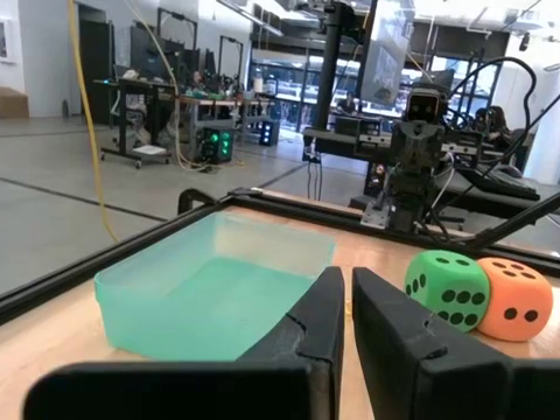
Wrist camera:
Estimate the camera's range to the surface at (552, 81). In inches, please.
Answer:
about 192.3 inches
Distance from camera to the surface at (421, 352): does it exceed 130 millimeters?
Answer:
no
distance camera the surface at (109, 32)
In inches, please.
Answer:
about 181.9 inches
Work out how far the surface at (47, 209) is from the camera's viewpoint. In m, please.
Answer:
about 2.851 meters
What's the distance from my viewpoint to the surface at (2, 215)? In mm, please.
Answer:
about 2672 millimeters
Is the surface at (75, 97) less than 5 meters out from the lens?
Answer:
no
